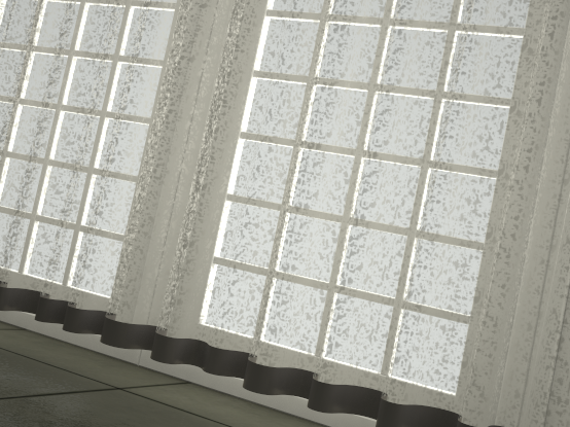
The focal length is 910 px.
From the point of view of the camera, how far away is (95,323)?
2.19 m

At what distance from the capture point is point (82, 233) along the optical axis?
224 cm

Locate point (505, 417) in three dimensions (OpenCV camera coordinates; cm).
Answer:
(42, 38, 175)

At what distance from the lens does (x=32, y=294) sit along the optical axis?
231 cm

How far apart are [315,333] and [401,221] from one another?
30cm

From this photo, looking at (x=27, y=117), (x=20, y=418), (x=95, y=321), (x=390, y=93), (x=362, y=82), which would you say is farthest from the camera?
(x=27, y=117)

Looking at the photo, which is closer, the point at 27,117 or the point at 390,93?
the point at 390,93

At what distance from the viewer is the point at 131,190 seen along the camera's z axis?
86.4 inches

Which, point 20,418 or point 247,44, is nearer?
point 20,418

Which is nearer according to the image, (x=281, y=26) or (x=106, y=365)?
(x=281, y=26)

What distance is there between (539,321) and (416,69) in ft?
1.84

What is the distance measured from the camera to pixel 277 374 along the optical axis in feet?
6.21

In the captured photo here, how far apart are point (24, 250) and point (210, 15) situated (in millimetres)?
753

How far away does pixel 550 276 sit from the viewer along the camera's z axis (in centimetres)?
173

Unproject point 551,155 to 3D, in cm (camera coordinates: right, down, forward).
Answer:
(51, -11, 175)

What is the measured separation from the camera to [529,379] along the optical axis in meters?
1.73

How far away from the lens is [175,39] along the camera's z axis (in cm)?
210

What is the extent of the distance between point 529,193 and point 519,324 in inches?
10.0

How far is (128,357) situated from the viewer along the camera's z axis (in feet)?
8.10

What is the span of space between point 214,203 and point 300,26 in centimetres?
44

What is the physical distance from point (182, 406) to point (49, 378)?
1.00ft

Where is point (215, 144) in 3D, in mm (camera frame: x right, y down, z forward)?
(-154, -153, 2002)

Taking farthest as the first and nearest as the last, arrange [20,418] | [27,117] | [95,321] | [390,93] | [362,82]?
[27,117] → [95,321] → [362,82] → [390,93] → [20,418]
